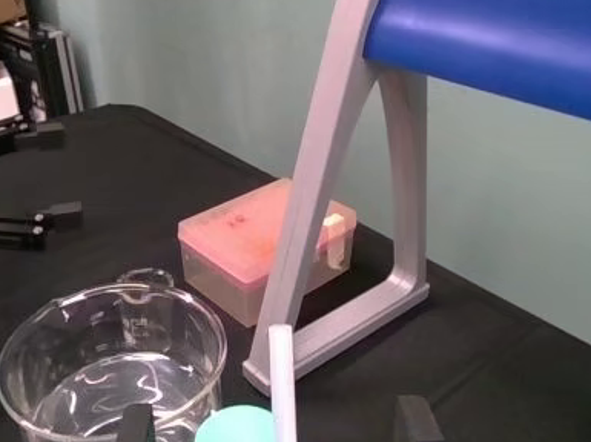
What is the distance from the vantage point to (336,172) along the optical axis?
0.334 m

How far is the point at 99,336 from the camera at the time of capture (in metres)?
0.294

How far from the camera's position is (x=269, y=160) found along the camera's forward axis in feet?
3.657

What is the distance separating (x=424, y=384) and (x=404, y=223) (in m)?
0.108

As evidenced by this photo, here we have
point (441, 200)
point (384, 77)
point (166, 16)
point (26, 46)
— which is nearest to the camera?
point (384, 77)

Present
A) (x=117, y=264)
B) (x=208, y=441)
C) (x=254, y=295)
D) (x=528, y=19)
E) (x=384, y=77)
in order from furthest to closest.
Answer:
(x=117, y=264) > (x=254, y=295) > (x=384, y=77) > (x=528, y=19) > (x=208, y=441)

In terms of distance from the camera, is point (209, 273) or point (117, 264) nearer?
point (209, 273)

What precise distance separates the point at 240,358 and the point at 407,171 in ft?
0.550

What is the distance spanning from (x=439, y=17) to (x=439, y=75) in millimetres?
26

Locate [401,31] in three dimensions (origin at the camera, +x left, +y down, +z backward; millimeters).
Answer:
(-51, -92, -296)

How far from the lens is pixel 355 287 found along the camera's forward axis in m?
0.487

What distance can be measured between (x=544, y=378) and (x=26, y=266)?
0.402 metres

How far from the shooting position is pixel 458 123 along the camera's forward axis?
0.775 m

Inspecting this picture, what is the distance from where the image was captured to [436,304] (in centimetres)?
46.8

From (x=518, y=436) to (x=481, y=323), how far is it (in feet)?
0.326

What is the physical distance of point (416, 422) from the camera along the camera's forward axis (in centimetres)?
16.8

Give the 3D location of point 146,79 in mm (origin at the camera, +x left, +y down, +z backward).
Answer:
(345, -329, -1370)

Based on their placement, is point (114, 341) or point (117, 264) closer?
point (114, 341)

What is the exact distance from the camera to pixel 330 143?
0.323 meters

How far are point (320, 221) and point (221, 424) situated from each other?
0.156 meters

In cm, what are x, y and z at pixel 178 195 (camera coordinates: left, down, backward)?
(11.8, -2.6, -60.3)

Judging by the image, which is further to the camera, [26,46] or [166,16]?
[26,46]

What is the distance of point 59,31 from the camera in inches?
58.86
